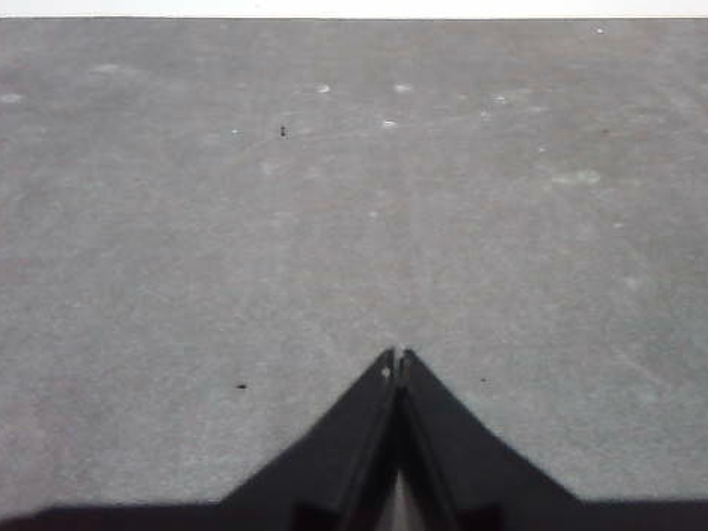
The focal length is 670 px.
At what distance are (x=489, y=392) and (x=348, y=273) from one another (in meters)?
0.10

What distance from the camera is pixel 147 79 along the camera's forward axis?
53.9cm

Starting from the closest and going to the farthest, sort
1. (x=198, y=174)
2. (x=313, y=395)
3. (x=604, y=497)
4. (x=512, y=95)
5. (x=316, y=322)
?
(x=604, y=497) < (x=313, y=395) < (x=316, y=322) < (x=198, y=174) < (x=512, y=95)

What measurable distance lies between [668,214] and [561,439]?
0.614 feet

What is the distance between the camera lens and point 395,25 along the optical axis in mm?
656

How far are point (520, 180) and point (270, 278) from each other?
0.569 ft

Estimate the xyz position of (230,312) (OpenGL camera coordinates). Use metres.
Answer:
(-0.056, -0.021, -0.315)

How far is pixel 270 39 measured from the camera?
621 millimetres

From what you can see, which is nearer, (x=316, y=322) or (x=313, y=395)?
(x=313, y=395)

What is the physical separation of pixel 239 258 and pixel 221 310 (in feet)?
0.13

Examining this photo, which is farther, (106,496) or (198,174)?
(198,174)

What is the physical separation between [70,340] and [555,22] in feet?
1.84

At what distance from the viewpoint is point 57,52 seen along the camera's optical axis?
589 millimetres

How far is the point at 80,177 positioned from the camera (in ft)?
1.36

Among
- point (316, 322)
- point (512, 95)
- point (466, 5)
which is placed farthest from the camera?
point (466, 5)

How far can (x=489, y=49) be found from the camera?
602mm

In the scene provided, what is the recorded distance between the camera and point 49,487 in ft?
0.80

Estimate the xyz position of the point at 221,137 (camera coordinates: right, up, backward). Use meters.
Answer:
(-0.089, 0.087, -0.458)

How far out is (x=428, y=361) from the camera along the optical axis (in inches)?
11.31

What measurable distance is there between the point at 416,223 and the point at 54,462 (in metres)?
0.21

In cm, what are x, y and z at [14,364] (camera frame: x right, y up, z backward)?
(-13.9, -4.0, -29.0)

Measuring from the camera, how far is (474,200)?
0.39m

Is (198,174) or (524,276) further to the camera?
(198,174)
